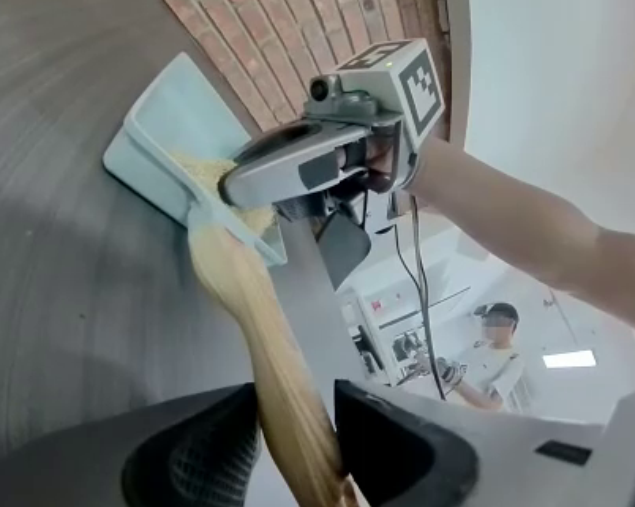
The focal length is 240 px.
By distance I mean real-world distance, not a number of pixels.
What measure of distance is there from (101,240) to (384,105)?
191 mm

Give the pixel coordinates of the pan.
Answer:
[155, 139]

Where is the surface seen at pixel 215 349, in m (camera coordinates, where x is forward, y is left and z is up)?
(0.125, 0.059, -0.057)

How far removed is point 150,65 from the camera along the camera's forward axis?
7.26 inches

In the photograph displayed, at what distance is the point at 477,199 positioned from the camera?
0.242 m

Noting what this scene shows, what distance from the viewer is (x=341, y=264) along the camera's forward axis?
1140 millimetres

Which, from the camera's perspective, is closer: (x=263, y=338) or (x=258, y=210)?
(x=263, y=338)

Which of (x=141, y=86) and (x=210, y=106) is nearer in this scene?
(x=141, y=86)

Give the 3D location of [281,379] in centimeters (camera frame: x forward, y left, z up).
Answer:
(7.7, 1.2, -4.5)

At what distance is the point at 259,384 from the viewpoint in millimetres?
79

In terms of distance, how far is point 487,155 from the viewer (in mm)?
918

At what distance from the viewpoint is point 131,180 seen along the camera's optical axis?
0.104 m

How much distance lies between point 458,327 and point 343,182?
3132mm

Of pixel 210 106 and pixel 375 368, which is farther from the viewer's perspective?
pixel 375 368

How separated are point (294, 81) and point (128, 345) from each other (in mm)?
743

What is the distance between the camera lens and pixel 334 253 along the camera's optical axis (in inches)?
40.09

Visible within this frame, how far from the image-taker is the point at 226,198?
0.453 feet

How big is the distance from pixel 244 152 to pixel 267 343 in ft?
0.453
